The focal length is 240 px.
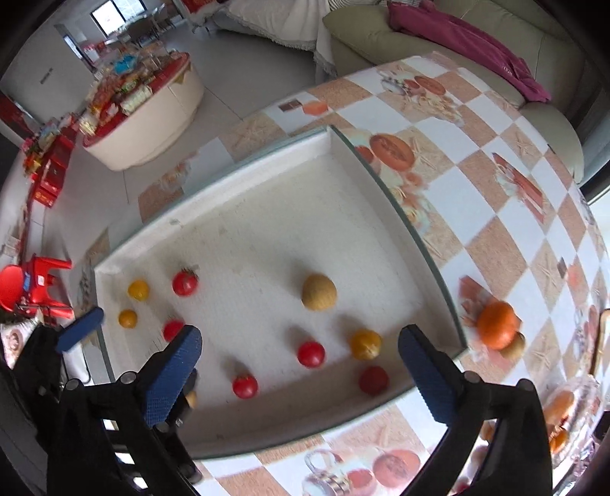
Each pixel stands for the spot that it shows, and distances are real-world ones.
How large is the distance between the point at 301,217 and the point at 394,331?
118mm

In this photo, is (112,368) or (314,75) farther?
(314,75)

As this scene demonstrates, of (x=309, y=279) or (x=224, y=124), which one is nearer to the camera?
(x=309, y=279)

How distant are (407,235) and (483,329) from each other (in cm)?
9.9

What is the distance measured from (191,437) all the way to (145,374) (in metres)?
0.160

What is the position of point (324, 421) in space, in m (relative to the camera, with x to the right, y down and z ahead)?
(0.018, 0.112, 0.135)

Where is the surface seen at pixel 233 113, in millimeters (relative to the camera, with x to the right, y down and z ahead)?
(-345, -770, 1023)

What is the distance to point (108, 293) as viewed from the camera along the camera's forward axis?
0.195 metres

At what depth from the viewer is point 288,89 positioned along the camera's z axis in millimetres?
1014

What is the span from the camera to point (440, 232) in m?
0.176

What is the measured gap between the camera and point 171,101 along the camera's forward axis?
791 millimetres

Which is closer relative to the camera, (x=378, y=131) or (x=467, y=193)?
(x=467, y=193)

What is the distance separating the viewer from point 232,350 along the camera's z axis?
0.172 metres

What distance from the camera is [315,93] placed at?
239 millimetres

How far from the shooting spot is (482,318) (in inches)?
5.55

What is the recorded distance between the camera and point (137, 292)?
0.179 meters

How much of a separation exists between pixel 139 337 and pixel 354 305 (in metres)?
0.205
